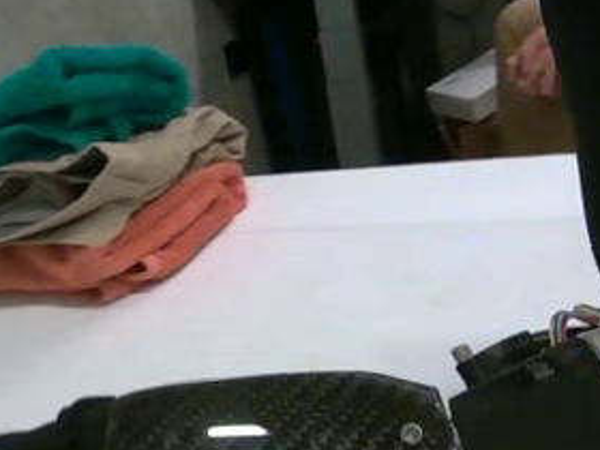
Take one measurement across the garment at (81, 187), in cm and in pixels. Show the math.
Actual size ≈ 6.5 cm
Opposite edges: (72, 154), (98, 243)
Apparent size = √((98 − 72)² + (243 − 154)²) = 93 px
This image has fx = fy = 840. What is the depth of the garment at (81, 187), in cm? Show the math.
Distance from the camera = focal length × actual size ÷ apparent size = 840 × 6.5 ÷ 93 = 58.7 cm
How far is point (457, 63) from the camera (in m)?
2.15
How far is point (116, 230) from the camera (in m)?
0.60
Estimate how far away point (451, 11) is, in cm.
211.0
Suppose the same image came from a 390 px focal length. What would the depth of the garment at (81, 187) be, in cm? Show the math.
Distance from the camera = focal length × actual size ÷ apparent size = 390 × 6.5 ÷ 93 = 27.3 cm
